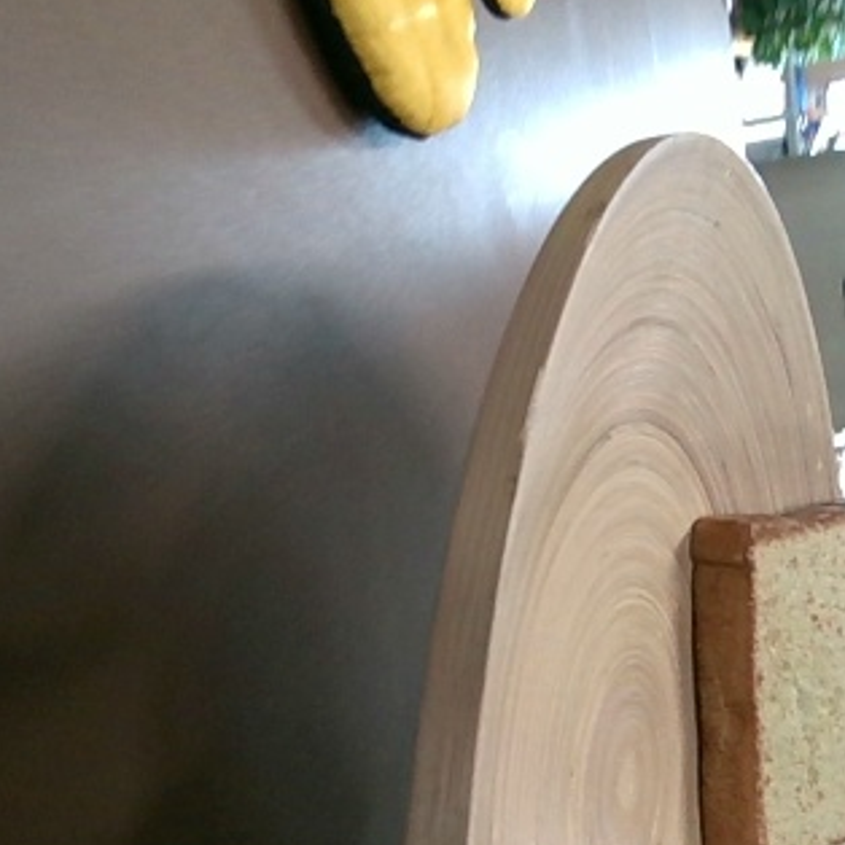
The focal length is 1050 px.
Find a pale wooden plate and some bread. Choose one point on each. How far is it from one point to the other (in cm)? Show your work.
Pale wooden plate: at (652, 402), depth ≈ 24.6 cm
Bread: at (819, 614), depth ≈ 31.3 cm
Offset in the image plane ≈ 8.0 cm
Depth offset = 31.3 - 24.6 = 6.7 cm
Straight-line distance = √(offset in the image plane² + depth offset²) = √(8.0² + 6.7²) = 10.4 cm
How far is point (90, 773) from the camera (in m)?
0.163
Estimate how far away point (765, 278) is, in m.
0.277
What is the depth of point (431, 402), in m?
0.311
